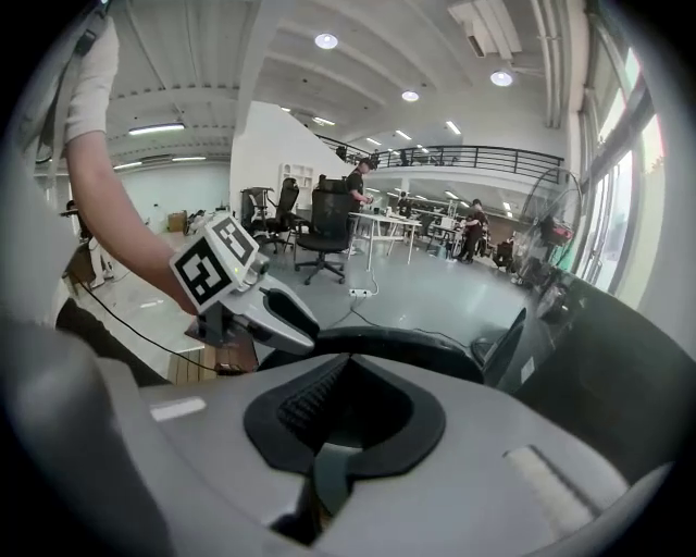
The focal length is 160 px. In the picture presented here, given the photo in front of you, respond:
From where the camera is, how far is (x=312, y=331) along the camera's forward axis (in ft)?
0.776

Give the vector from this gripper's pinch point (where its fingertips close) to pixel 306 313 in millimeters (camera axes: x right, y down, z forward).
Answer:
(-62, 8, 133)

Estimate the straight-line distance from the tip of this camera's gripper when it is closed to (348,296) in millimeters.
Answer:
1551

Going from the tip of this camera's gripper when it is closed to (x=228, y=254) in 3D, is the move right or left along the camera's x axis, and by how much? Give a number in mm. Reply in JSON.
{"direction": "left", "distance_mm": 110}

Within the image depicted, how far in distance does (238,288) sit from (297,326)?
0.377 feet

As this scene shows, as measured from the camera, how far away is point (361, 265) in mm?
2470

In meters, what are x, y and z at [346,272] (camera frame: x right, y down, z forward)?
(-0.064, -0.018, 2.156)

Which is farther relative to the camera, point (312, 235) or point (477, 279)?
point (477, 279)

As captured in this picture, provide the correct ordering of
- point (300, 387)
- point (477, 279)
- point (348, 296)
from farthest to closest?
point (477, 279) → point (348, 296) → point (300, 387)

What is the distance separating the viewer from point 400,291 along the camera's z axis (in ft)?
6.273

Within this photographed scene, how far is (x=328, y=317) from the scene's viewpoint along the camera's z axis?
1317 millimetres

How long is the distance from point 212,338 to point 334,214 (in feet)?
6.238

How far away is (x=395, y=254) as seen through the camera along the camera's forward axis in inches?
133.43

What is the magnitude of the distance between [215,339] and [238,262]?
0.114 m

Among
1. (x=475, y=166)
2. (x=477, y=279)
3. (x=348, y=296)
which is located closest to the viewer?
(x=348, y=296)

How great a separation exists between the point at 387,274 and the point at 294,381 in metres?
2.302

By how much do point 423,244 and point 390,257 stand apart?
6.658 ft

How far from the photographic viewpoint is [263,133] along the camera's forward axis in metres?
3.160

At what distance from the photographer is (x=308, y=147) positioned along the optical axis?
436.7cm

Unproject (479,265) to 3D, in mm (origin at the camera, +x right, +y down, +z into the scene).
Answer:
(3530, -216, 3854)

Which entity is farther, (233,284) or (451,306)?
(451,306)

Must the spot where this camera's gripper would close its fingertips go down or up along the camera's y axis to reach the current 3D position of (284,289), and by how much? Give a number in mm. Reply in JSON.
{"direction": "up", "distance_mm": 29}

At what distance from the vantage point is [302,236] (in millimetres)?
1896

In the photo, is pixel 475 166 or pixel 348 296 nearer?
pixel 348 296

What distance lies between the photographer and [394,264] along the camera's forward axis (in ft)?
8.996

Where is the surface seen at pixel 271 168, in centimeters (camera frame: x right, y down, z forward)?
(-215.6, -285.5, 371.1)

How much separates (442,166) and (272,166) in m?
5.098
